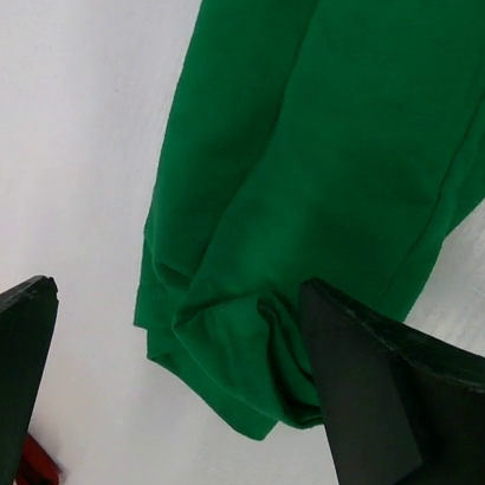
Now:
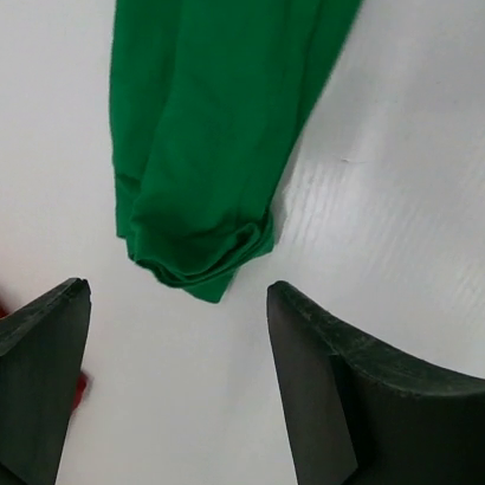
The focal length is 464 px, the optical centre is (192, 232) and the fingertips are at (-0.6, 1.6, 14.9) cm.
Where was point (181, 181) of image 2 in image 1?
[252, 280]
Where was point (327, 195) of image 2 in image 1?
[447, 335]
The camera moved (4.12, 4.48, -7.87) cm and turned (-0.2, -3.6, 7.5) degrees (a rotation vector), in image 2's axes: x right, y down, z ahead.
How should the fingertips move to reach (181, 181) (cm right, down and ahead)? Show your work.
In image 1: (252, 280)
Lens distortion: small
Without the rotation = (252, 280) rotated by (0.2, 3.6, -7.5) degrees = (288, 269)
Disparity in x = 288 - 181 = 107 px
Pixels from centre = 288 - 192 = 96 px
Depth = (focal length × move right - pixels from centre × move ahead) / disparity = (464 × 4.12 - 96 × (-7.87)) / 107 = (1911.68 - (-755.52)) / 107 = 2667.2 / 107 = 24.9 cm
Right of the camera = (x - centre x) × depth / focal length = (181 - 192) × 24.9 / 464 = -0.6 cm
Down from the camera = (y - centre y) × depth / focal length = (181 - 232) × 24.9 / 464 = -2.7 cm
Offset = (right, down, depth) - fingertips = (-0.6, -2.7, 24.9) - (-0.6, 1.6, 14.9) = (0.0, -4.3, 10.0) cm
Between the fingers? no
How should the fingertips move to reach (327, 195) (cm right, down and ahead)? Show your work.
In image 1: (447, 335)
Lens distortion: small
Without the rotation = (447, 335) rotated by (0.2, 3.6, -7.5) degrees = (498, 300)
Disparity in x = 498 - 327 = 171 px
Pixels from centre = 498 - 192 = 306 px
Depth = (focal length × move right - pixels from centre × move ahead) / disparity = (464 × 4.12 - 306 × (-7.87)) / 171 = (1911.68 - (-2408.22)) / 171 = 4319.9 / 171 = 25.3 cm
Right of the camera = (x - centre x) × depth / focal length = (327 - 192) × 25.3 / 464 = 7.4 cm
Down from the camera = (y - centre y) × depth / focal length = (195 - 232) × 25.3 / 464 = -2.0 cm
Offset = (right, down, depth) - fingertips = (7.4, -2.0, 25.3) - (-0.6, 1.6, 14.9) = (8.0, -3.6, 10.4) cm
Between the fingers? no
